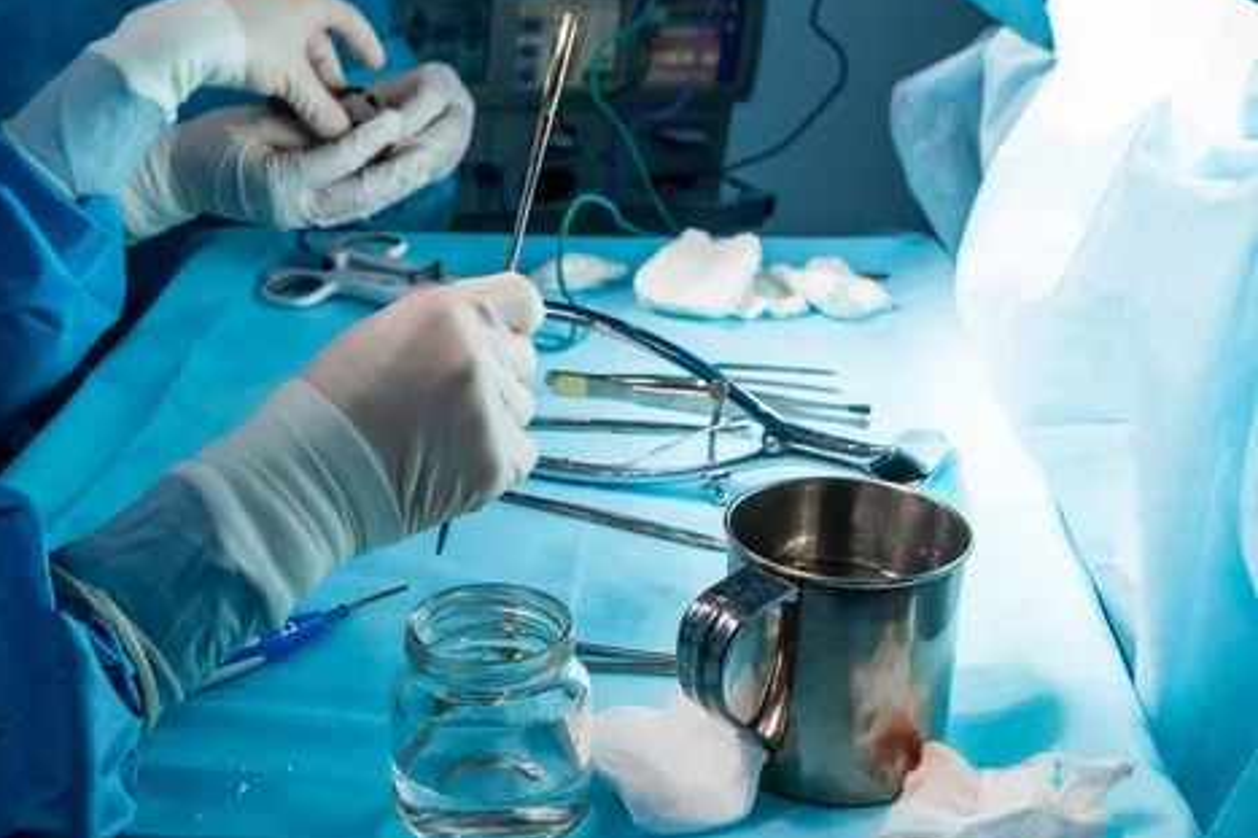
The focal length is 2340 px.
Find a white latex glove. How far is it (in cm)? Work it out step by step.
Location: (316, 480)
Endpoints: (117, 631), (542, 313)
Span in the image = sqrt((542 - 117)^2 + (631 - 313)^2) = 531 px
Actual span ≈ 19.7 cm
Depth = focal length * actual span / span in the image = 2340 * 19.7 / 531 = 86.8 cm
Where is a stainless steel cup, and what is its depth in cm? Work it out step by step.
Location: (831, 634)
Endpoints: (806, 801), (855, 480)
Span in the image = sqrt((855 - 806)^2 + (801 - 480)^2) = 325 px
Actual span ≈ 10.9 cm
Depth = focal length * actual span / span in the image = 2340 * 10.9 / 325 = 78.5 cm
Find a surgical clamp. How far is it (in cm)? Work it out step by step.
Location: (537, 157)
Endpoints: (440, 551), (569, 12)
Span in the image = sqrt((569 - 440)^2 + (551 - 12)^2) = 554 px
Actual span ≈ 20.8 cm
Depth = focal length * actual span / span in the image = 2340 * 20.8 / 554 = 87.9 cm
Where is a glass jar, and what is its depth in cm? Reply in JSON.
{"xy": [491, 720], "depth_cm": 80.6}
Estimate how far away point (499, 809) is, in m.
0.791
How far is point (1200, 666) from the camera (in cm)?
82.7
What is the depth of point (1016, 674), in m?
0.867
